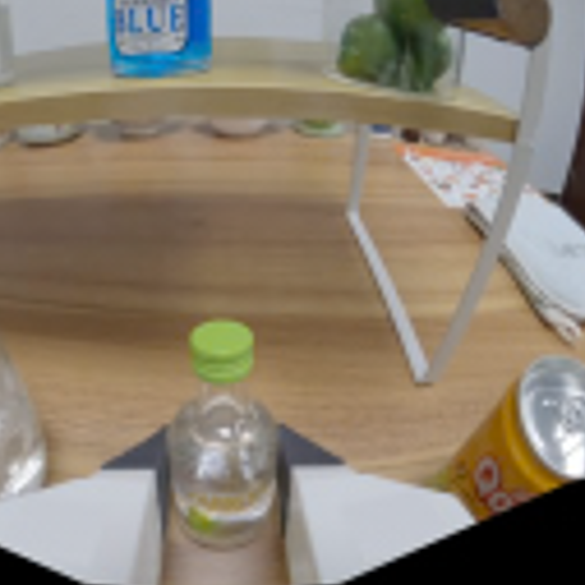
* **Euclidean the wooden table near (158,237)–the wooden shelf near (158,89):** 23 centimeters.
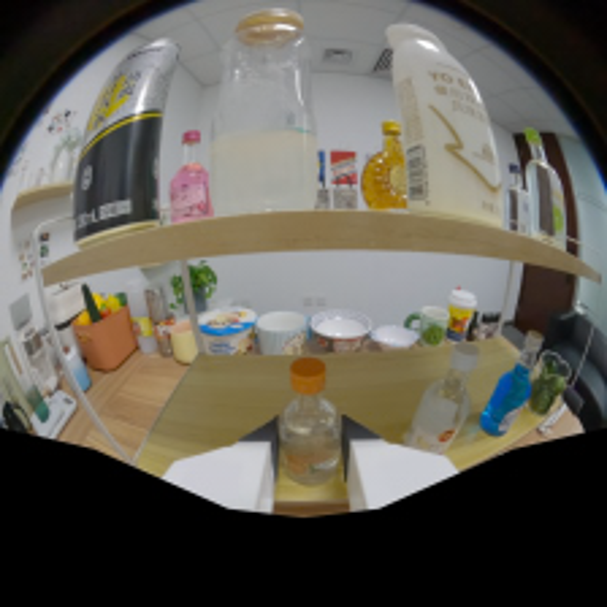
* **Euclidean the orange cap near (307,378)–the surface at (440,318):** 60 centimeters.
